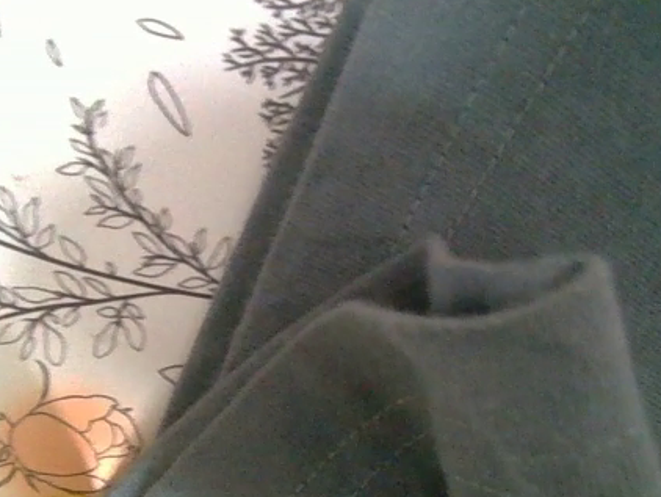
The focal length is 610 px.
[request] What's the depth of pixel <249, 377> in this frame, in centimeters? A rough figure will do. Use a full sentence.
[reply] Measured from the camera, pixel <249, 377> is 9 centimeters away.
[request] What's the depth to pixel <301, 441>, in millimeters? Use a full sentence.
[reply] In this image, the depth of pixel <301, 441> is roughly 87 millimeters.
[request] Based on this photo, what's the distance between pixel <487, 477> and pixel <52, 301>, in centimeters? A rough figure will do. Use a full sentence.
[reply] The actual distance between pixel <487, 477> and pixel <52, 301> is close to 6 centimeters.
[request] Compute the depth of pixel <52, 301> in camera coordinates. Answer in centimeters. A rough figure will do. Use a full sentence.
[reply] The estimated depth of pixel <52, 301> from the camera is 9 centimeters.
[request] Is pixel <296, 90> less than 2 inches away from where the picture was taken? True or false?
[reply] False
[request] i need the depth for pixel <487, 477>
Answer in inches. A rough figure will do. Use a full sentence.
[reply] From the lens, pixel <487, 477> is about 3 inches away.
